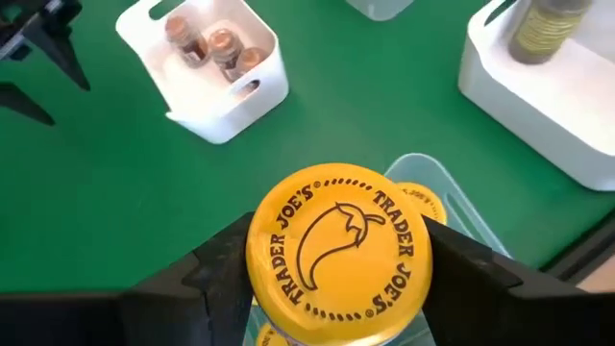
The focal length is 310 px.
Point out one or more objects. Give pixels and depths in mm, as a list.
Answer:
- yellow-lidded spice jar [338, 252]: 80 mm

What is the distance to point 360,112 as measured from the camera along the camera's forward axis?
0.362 meters

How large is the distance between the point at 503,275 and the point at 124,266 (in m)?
0.399

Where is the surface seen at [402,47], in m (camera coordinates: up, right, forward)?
(0.153, 0.117, 0.380)

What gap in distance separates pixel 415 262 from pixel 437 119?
0.298 m

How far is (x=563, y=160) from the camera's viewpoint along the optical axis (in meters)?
0.283

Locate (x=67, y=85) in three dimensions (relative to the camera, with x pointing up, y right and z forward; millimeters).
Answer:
(138, -375, 487)

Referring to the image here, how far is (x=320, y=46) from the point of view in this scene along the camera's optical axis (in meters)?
0.406

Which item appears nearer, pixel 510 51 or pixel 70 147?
pixel 510 51

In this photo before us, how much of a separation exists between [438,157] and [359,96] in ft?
0.373

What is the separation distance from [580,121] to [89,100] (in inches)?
24.37

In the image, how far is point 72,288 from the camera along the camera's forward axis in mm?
365

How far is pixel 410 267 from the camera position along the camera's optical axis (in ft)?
0.253

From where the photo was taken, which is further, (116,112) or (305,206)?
(116,112)

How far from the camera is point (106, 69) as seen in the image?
47.9 centimetres

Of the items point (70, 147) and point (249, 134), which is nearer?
point (249, 134)

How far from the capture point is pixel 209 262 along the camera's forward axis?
68 mm

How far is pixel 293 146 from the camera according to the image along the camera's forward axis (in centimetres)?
36.6
